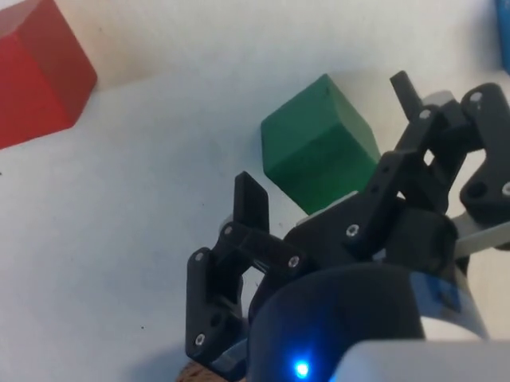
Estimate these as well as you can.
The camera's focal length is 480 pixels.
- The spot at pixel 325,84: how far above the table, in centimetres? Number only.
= 1.6
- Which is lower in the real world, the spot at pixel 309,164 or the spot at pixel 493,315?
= spot at pixel 493,315
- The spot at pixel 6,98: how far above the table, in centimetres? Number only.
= 5.0
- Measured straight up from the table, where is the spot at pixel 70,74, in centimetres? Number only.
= 2.7
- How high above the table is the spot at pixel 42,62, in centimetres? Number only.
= 4.3
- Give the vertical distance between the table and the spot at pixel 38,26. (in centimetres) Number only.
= 2.9
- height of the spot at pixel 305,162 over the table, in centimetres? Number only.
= 5.3
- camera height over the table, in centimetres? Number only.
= 24.9
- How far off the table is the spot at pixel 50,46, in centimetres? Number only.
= 3.0
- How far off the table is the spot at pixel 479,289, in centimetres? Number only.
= 0.0
